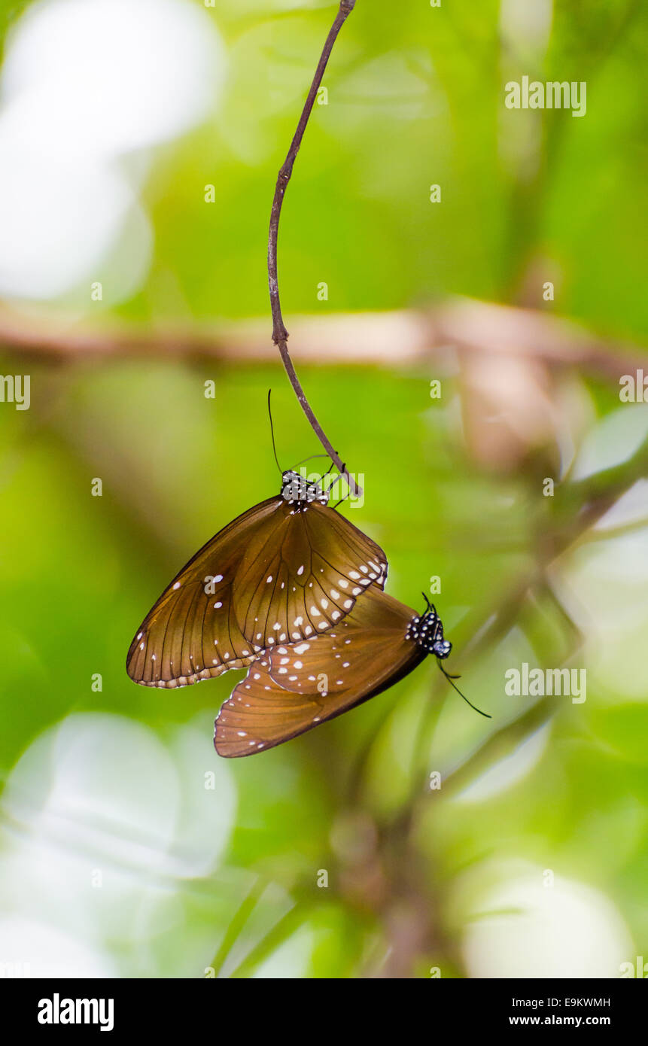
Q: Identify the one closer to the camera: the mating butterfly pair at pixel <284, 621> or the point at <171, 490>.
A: the mating butterfly pair at pixel <284, 621>
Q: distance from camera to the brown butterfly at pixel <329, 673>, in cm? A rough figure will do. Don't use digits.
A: nineteen centimetres
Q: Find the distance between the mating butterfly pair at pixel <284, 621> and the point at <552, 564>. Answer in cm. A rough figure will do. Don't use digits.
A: seven centimetres
